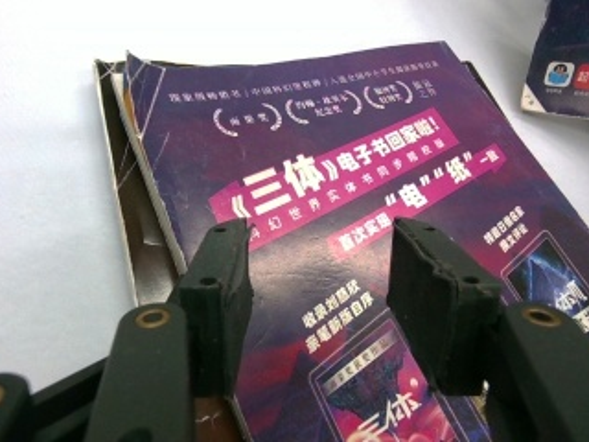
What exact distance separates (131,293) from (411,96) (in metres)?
0.159

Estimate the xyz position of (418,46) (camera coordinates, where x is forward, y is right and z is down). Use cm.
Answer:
(22.0, 6.8, -9.6)

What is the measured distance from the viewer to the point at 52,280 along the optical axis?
128 mm

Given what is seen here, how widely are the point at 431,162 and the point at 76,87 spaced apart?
15.8 cm

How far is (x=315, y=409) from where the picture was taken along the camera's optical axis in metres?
0.125

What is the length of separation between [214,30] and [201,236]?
0.121 metres

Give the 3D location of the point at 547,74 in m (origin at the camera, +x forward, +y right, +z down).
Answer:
(0.252, 0.159, -0.092)

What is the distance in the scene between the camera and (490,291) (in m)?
0.071

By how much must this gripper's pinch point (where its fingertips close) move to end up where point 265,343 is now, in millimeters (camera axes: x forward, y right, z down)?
(15, -17, 32)

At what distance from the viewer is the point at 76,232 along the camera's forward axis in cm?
13.7

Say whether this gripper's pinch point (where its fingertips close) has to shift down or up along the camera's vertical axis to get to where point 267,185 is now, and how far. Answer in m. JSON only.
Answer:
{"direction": "up", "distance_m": 0.021}

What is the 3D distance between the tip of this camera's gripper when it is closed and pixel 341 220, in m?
0.046

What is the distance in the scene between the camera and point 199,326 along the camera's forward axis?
2.81 inches

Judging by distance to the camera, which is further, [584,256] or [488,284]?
[584,256]

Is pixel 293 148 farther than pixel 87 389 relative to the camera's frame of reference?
Yes

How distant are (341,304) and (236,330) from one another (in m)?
0.069

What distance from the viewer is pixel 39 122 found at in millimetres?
151

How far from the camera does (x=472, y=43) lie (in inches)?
10.50

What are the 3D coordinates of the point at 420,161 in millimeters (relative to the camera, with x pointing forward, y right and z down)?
(184, 58, -28)

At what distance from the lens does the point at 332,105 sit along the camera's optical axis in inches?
7.12

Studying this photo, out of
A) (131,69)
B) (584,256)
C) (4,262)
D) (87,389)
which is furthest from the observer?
(584,256)

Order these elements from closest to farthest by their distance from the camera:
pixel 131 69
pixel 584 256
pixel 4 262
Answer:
pixel 4 262 → pixel 131 69 → pixel 584 256

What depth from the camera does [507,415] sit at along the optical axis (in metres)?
0.065

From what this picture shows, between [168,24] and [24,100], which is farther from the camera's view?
[168,24]

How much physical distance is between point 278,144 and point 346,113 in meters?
0.040

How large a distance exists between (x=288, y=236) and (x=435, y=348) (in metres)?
0.078

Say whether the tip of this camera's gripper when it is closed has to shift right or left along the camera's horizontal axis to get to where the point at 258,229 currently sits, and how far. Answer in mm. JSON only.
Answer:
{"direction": "left", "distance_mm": 21}
